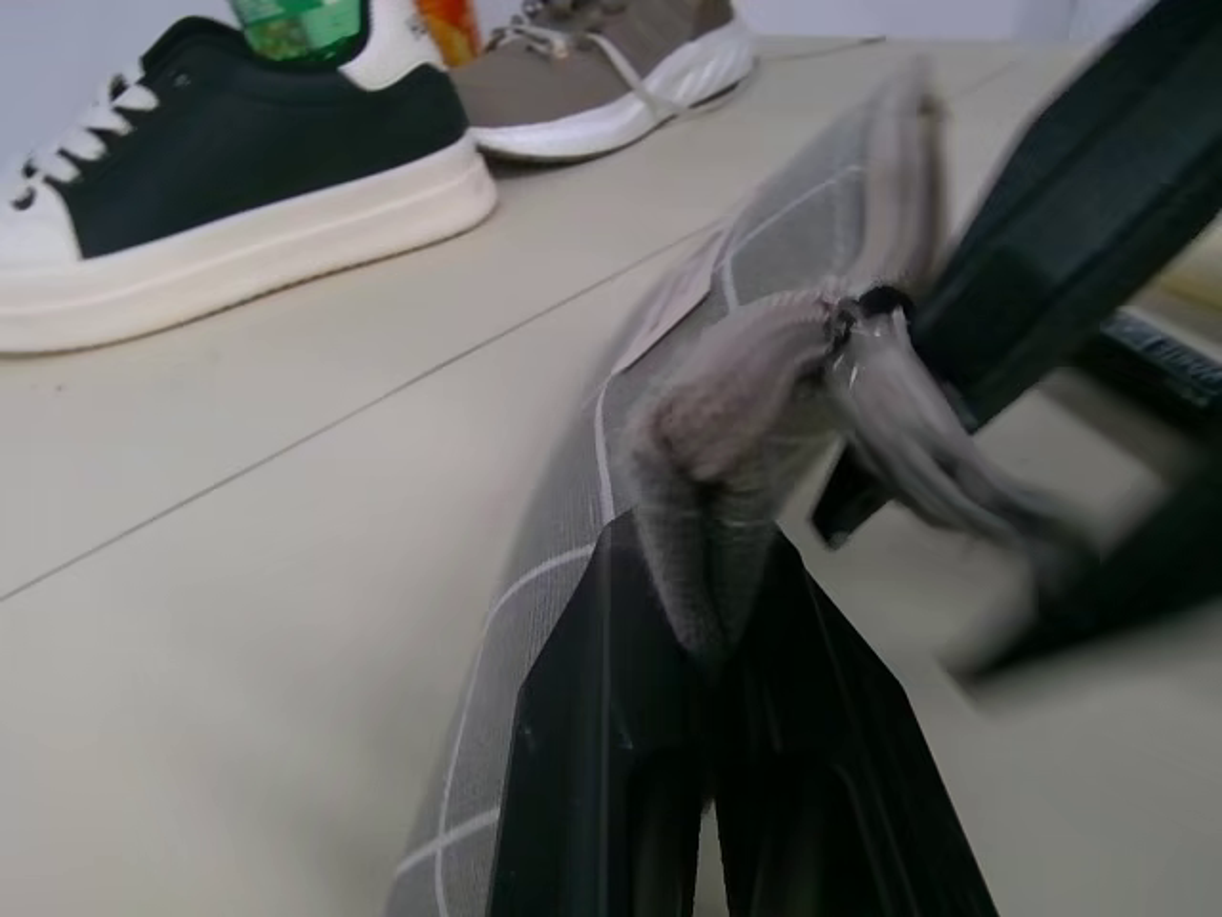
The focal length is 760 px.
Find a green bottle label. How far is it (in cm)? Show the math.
Pixel: (287, 29)
Edge pixels: (245, 30), (359, 30)
Size in the image = 359 - 245 = 114 px
Physical size ~ 4.9 cm
Distance = focal length * physical size / size in the image = 760 * 4.9 / 114 = 32.7 cm
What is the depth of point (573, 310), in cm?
29.2
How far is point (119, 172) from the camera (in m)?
0.314
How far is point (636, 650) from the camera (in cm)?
6.1
